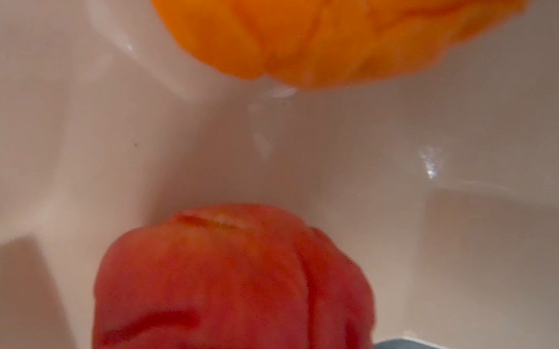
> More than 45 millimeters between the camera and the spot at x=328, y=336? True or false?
true
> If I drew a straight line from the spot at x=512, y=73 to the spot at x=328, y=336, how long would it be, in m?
0.085 meters
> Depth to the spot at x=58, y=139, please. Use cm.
8.4 centimeters
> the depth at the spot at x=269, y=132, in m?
0.105 meters
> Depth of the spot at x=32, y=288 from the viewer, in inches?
3.6 inches
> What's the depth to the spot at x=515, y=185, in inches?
4.6 inches
